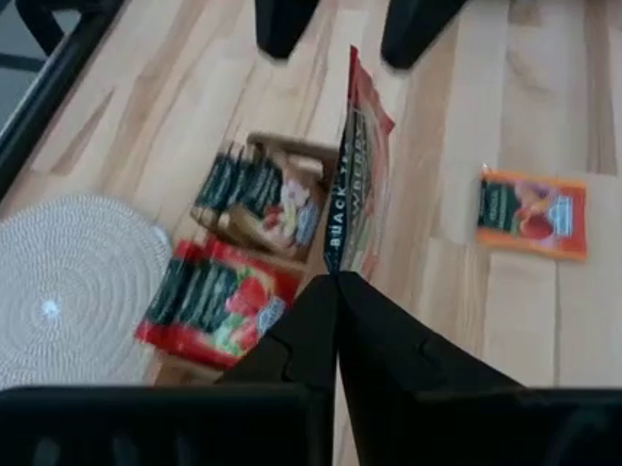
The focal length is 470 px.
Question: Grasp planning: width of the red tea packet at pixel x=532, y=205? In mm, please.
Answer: Approximately 73 millimetres.

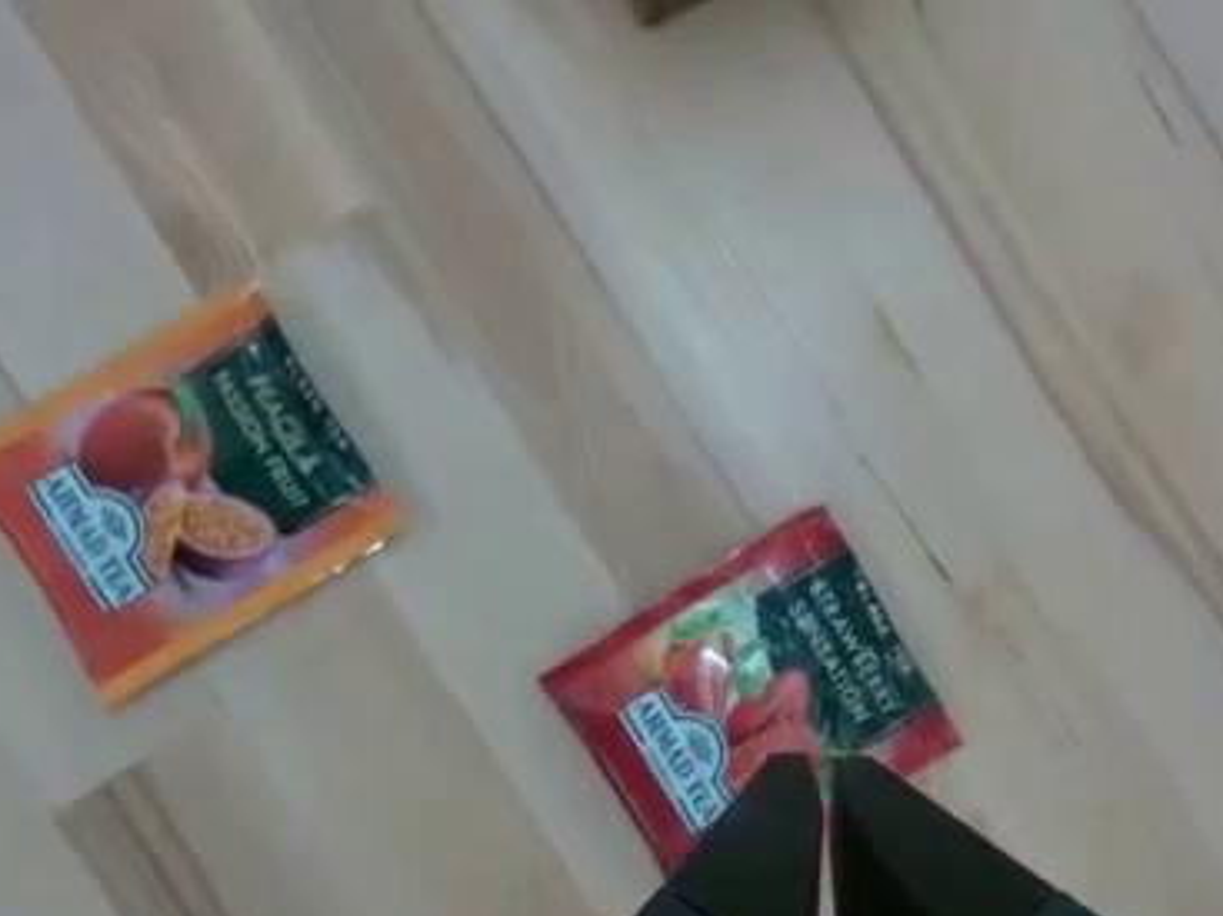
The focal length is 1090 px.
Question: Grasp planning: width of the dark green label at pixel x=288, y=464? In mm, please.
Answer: Approximately 29 millimetres.

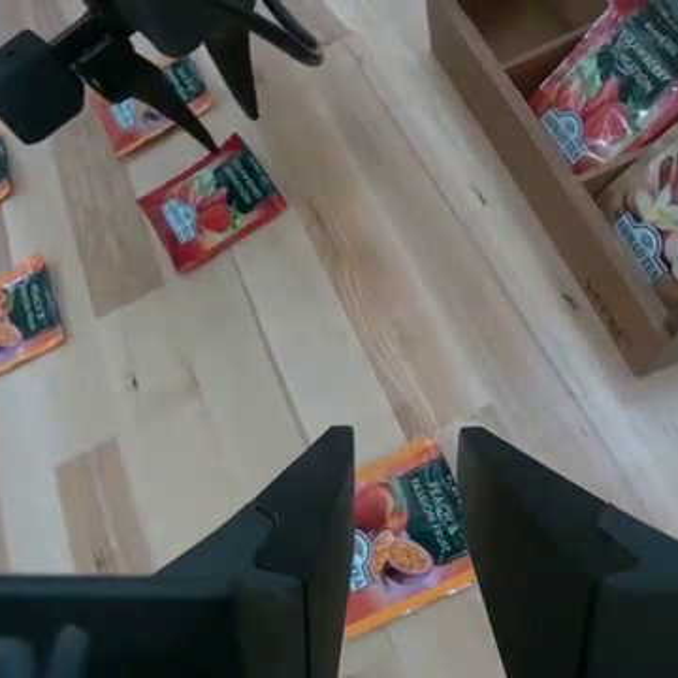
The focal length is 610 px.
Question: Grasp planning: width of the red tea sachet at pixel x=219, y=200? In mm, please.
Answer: Approximately 74 millimetres.

